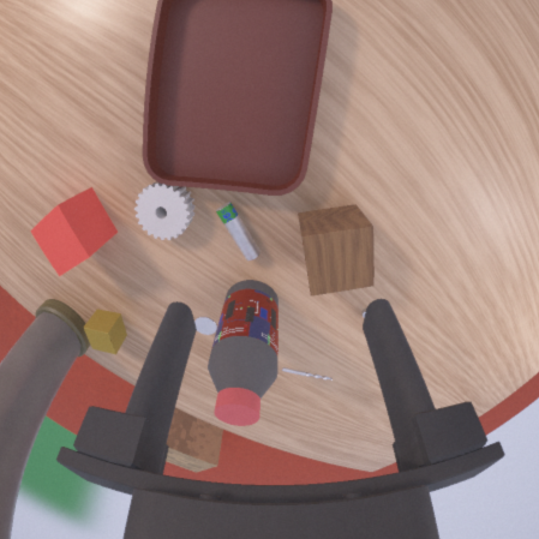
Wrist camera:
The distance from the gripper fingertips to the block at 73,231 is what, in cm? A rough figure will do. 18 centimetres.
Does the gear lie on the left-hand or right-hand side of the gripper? Left.
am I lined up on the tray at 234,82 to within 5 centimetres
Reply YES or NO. NO.
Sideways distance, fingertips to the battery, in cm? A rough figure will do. Left: 3 centimetres.
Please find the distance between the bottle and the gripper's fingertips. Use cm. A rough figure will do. 7 centimetres.
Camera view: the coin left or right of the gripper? Left.
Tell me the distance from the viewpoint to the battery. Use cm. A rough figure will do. 22 centimetres.
